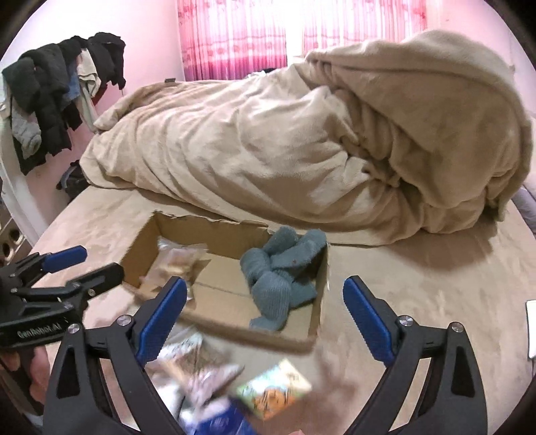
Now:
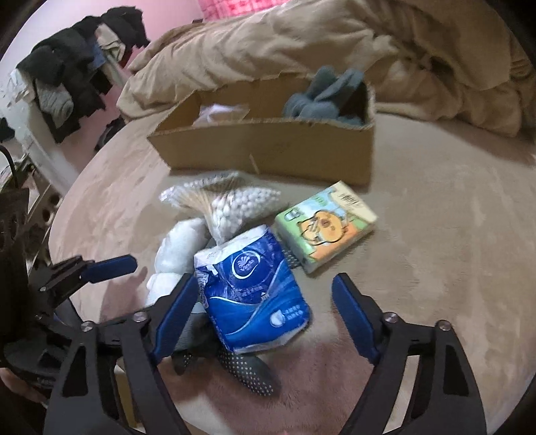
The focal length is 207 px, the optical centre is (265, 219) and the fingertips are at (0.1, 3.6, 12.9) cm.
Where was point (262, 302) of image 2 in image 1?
out of view
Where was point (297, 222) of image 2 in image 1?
[252, 398]
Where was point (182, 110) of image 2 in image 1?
[140, 240]
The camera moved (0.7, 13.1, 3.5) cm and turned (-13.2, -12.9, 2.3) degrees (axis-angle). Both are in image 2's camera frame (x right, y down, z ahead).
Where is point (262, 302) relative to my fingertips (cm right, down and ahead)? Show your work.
Same point in image 1: out of view, so can't triangulate
Estimated depth: about 11.6 cm
Right of the camera: about -0.2 cm
Down from the camera: about 4.9 cm
Offset = (right, down, depth) - fingertips = (-0.2, 4.9, 11.6) - (0.1, 3.6, 12.9) = (-0.3, 1.3, -1.3) cm
Between the fingers? yes
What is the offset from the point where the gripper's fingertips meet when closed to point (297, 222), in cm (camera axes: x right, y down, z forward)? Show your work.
Same point in image 1: (252, 398)
Lens distortion: too large to triangulate
Estimated depth: about 14.1 cm
Right of the camera = (x - centre x) * depth / focal length = (297 - 265) * 14.1 / 207 = 2.2 cm
Down from the camera = (y - centre y) * depth / focal length = (222 - 219) * 14.1 / 207 = 0.2 cm
Offset = (right, down, depth) - fingertips = (2.2, 0.2, 14.1) - (0.1, 3.6, 12.9) = (2.1, -3.4, 1.2) cm
Between the fingers? no
